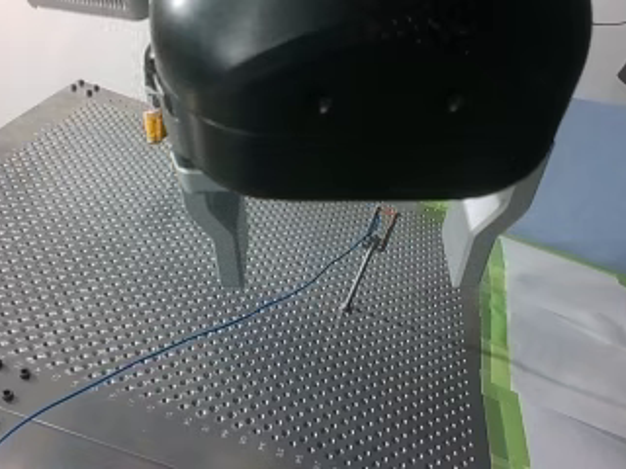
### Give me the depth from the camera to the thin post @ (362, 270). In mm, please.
790 mm

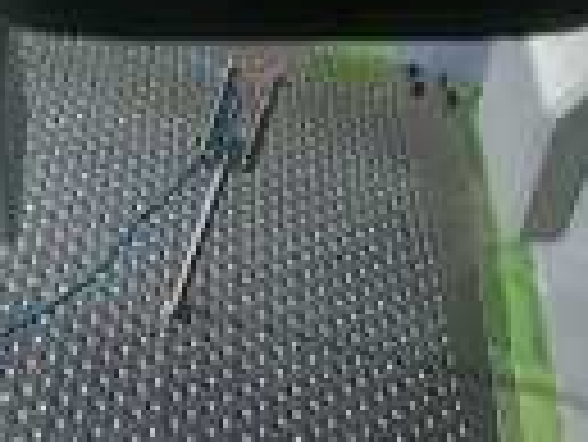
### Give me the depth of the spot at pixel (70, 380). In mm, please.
737 mm

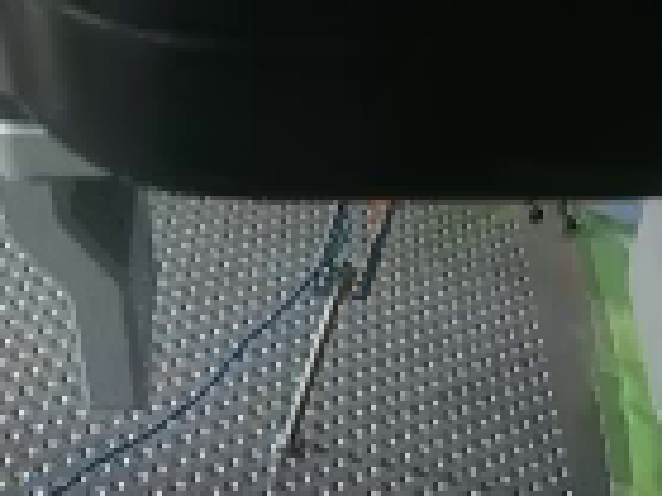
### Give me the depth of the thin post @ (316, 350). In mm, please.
782 mm

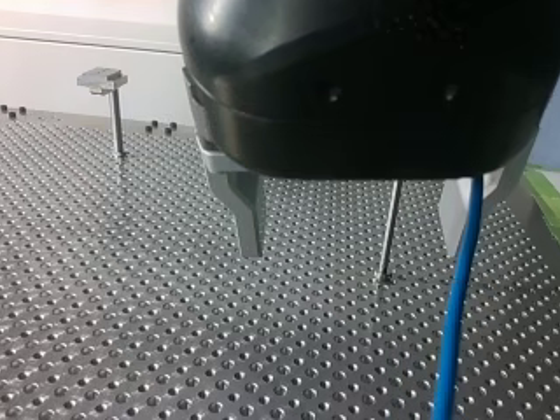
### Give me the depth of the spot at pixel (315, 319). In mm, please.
433 mm

